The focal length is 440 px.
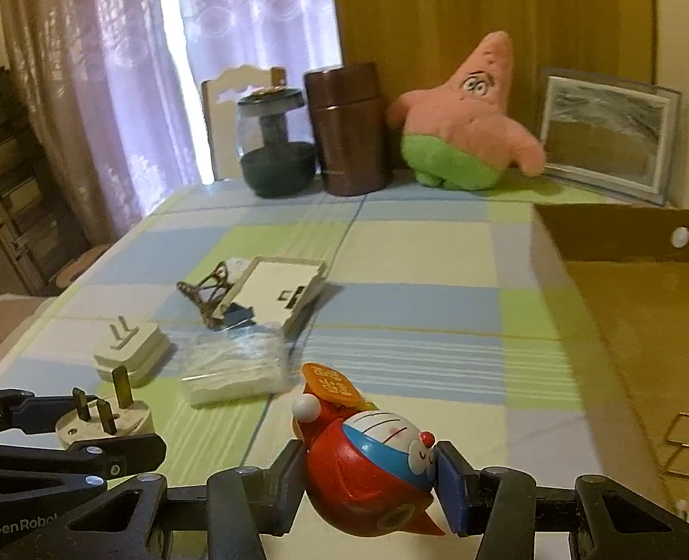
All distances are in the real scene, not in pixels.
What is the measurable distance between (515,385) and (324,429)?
20.6 cm

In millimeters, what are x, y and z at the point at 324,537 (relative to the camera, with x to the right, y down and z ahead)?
(-13, 140, 214)

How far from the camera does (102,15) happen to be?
55.20 inches

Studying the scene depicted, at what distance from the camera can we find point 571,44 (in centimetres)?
54.5

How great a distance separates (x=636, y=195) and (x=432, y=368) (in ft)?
1.42

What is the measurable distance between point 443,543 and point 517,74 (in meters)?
0.64

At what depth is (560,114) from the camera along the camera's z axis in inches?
22.28

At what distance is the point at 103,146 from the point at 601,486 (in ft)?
6.94

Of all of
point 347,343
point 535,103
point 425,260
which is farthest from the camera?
point 535,103

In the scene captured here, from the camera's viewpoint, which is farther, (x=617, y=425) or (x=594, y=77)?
(x=594, y=77)

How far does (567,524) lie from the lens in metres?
0.07

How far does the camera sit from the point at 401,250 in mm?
482

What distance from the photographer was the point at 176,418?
1.027 ft

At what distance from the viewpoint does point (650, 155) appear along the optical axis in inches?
19.15

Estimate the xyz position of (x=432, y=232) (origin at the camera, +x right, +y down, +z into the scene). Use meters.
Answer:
(0.101, -0.056, 0.508)

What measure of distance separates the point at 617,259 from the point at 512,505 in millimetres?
415

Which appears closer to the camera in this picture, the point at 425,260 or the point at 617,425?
the point at 617,425

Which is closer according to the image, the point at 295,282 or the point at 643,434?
the point at 643,434

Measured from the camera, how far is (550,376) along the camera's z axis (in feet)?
0.95

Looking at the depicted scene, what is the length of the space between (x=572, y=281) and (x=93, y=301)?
52.1 centimetres

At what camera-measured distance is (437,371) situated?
1.035ft

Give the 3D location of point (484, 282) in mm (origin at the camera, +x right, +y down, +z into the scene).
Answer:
(132, 0, 406)

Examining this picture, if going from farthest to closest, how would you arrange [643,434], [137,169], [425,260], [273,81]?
1. [137,169]
2. [273,81]
3. [425,260]
4. [643,434]
